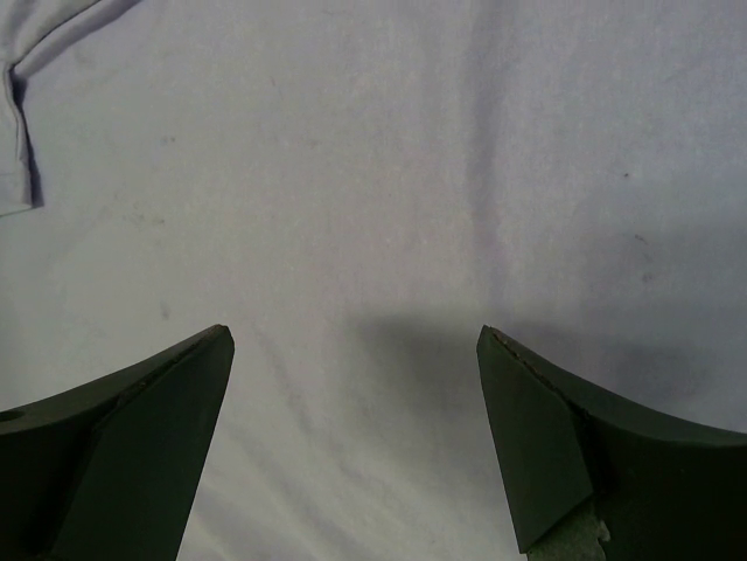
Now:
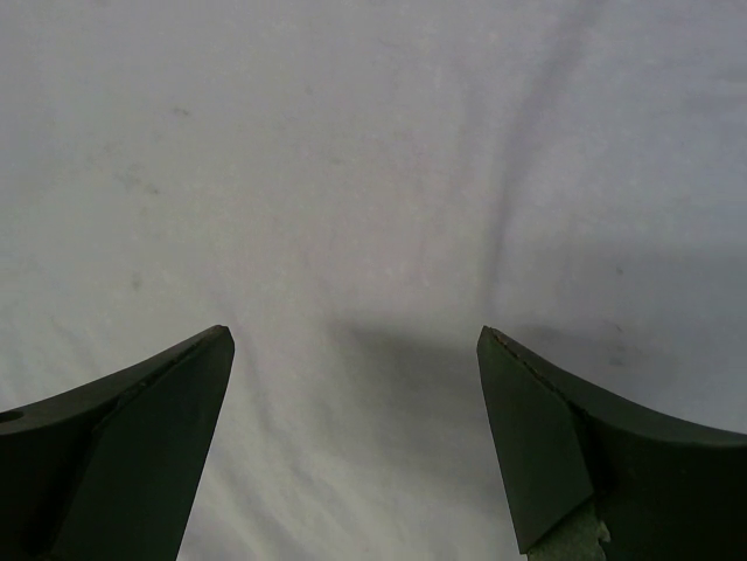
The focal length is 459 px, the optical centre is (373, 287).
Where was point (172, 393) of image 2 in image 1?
on the gripper
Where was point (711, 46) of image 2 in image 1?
out of view
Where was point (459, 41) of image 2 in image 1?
out of view
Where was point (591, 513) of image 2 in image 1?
on the gripper
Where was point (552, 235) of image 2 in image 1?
[542, 120]
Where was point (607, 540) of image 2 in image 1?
on the gripper
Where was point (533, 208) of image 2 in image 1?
[518, 94]
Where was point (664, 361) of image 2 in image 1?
[691, 238]
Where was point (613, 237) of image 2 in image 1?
[610, 107]
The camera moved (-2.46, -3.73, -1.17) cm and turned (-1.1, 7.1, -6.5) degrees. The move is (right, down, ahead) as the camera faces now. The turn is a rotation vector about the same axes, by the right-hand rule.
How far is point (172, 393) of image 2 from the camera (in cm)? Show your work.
In image 1: it moves with the camera, so can't triangulate
Depth: about 10.5 cm
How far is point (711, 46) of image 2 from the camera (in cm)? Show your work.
In image 1: out of view, so can't triangulate
Depth: about 15.6 cm
